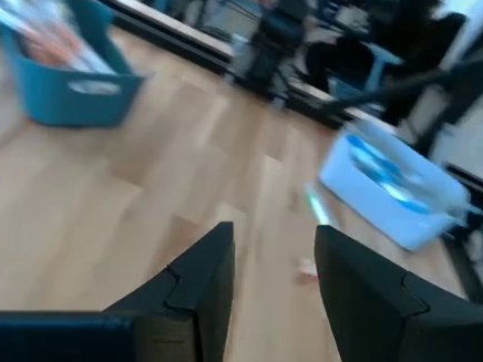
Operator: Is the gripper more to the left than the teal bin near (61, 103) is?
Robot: no
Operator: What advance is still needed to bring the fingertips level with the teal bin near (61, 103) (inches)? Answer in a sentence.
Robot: Counting only the direction the gripper points, the teal bin near (61, 103) is ahead of the jaw tips by 11.4 inches.
